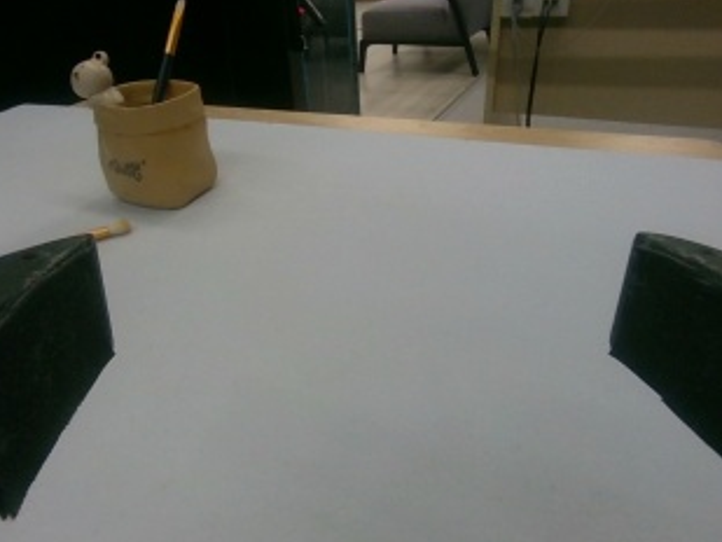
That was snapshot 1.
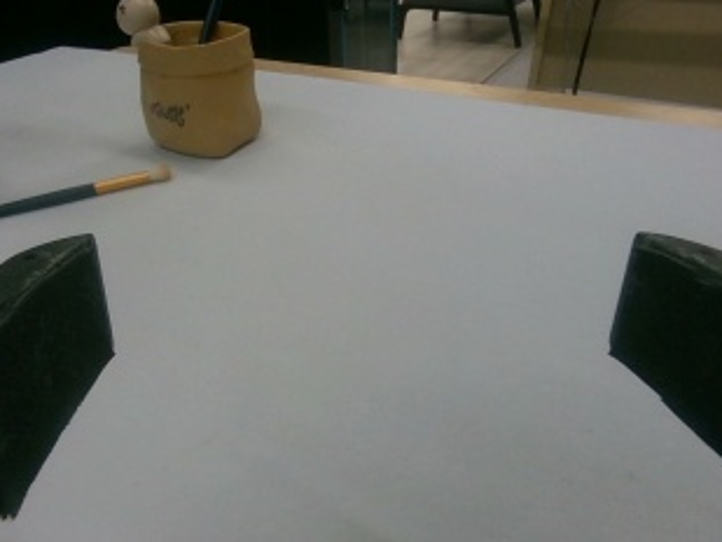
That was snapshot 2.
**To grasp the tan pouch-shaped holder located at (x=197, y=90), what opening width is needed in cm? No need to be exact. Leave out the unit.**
8

